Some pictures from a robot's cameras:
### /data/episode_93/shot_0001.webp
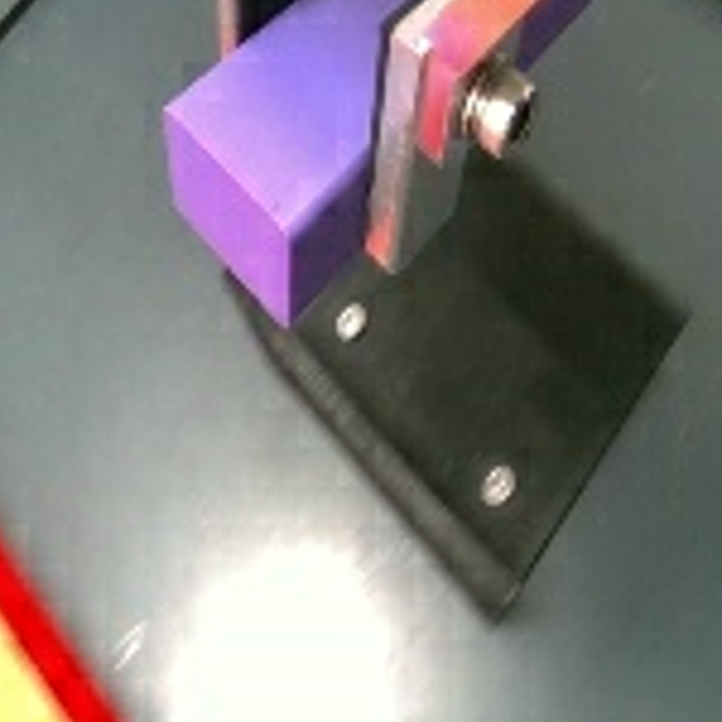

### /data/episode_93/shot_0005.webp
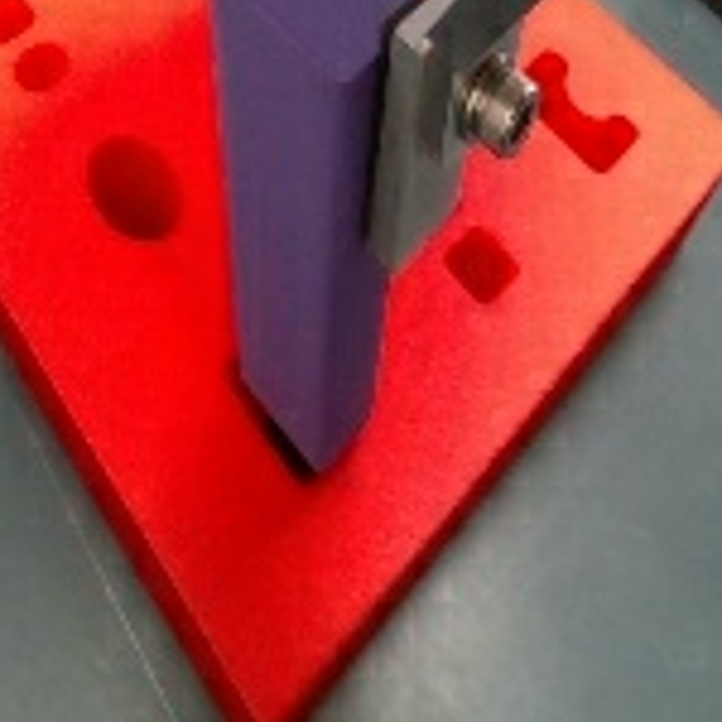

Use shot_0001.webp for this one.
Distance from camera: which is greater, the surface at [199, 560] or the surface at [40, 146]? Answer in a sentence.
The surface at [40, 146] is the more distant one.
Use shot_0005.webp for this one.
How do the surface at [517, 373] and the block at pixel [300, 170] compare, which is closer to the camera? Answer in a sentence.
The block at pixel [300, 170] is closer to the camera.
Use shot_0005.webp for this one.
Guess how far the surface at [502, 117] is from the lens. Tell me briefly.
Approximately 111 millimetres.
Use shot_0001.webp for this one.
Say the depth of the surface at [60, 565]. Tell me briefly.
311 millimetres from the camera.
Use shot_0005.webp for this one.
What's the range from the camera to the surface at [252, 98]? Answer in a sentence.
The depth is 131 millimetres.
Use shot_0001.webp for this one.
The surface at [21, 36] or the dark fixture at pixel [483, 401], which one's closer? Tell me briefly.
The dark fixture at pixel [483, 401], I think.
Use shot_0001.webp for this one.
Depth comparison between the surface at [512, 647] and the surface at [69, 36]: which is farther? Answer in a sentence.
The farther one is the surface at [69, 36].
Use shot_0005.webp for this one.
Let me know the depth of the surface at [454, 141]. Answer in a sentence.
That's 120 millimetres.
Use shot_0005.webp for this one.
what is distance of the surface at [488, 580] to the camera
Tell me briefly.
Approximately 256 millimetres.
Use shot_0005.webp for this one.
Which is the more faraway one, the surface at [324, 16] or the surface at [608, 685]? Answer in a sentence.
The more distant is the surface at [608, 685].
